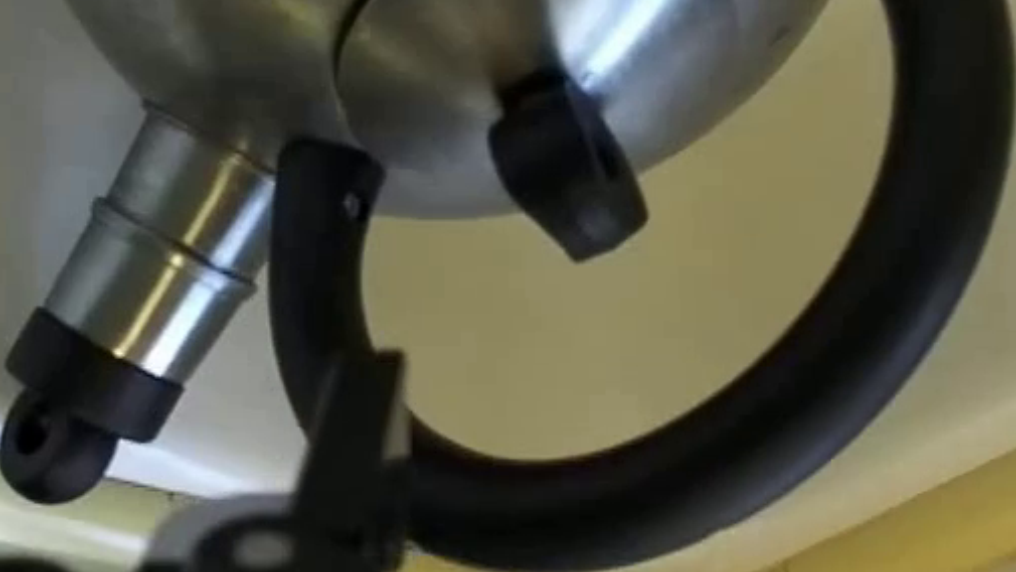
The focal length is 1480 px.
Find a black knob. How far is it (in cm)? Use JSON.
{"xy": [566, 168], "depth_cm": 25.3}
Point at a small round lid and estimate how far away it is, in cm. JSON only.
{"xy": [447, 59], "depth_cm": 26.3}
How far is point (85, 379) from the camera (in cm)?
31.1
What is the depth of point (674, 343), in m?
0.45
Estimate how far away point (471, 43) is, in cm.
26.0
